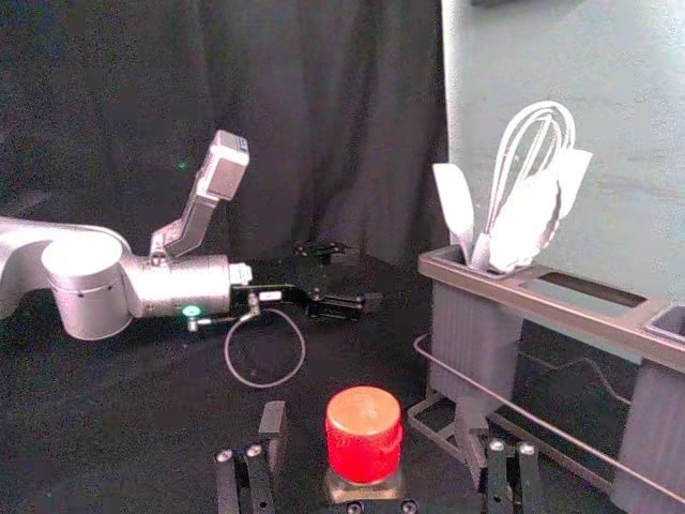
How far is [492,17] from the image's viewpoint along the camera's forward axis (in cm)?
82.6

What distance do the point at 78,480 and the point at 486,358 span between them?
350 millimetres

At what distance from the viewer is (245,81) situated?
0.782 metres

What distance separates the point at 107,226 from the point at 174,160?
0.173 m

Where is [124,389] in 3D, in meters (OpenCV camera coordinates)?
(-0.233, 0.141, 0.449)

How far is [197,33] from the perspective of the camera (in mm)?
725

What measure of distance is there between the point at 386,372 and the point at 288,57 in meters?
0.631

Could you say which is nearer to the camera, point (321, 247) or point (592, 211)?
point (321, 247)

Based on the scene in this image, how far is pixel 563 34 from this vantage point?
72.9 cm

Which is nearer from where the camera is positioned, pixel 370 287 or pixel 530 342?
pixel 530 342

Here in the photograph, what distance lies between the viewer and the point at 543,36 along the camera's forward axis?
0.759 metres

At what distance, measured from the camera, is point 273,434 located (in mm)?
144

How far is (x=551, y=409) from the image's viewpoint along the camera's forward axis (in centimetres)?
40.0

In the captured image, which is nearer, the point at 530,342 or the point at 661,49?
the point at 530,342

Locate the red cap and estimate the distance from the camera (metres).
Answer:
(364,434), 0.155 metres

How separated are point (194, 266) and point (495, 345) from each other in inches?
10.63

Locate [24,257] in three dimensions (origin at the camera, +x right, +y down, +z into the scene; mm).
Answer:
(-275, 0, 361)

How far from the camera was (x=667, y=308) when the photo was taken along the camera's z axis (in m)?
0.236
